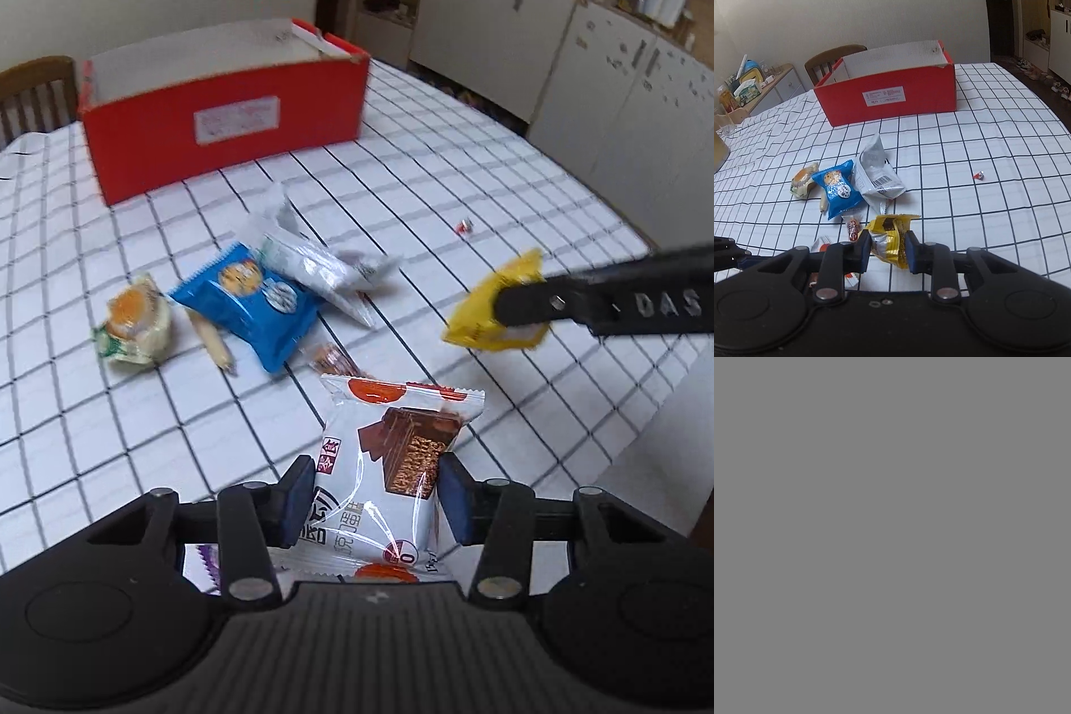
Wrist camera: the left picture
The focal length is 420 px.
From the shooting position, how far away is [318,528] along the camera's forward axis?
13.5 centimetres

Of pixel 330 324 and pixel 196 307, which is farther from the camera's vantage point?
pixel 330 324

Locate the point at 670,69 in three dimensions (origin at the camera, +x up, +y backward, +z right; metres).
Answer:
(1.213, -1.074, 1.280)

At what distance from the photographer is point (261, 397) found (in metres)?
0.25

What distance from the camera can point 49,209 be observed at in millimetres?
335

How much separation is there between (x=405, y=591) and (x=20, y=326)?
0.35 m

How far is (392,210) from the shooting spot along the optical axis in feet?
1.20

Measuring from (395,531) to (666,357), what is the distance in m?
0.33

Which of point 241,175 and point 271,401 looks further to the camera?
point 241,175

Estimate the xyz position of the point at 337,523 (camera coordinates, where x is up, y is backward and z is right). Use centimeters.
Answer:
(-5.6, -13.4, -0.7)

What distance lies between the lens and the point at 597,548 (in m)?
0.07

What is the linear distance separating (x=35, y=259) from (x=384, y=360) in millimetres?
324

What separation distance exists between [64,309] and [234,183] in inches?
7.65

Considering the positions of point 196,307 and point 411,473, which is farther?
point 196,307

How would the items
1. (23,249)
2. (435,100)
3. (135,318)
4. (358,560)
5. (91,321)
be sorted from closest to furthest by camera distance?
(358,560)
(135,318)
(91,321)
(23,249)
(435,100)

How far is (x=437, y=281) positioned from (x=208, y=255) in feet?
0.59

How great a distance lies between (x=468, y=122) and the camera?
50.3 cm

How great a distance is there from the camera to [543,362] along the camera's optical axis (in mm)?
290

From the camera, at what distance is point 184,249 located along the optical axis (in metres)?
0.32

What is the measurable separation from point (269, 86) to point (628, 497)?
44.2 centimetres

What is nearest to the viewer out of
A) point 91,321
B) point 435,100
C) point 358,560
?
point 358,560

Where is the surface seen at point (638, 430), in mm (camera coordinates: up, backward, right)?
(-55, -266, 212)

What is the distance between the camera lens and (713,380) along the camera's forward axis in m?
0.30
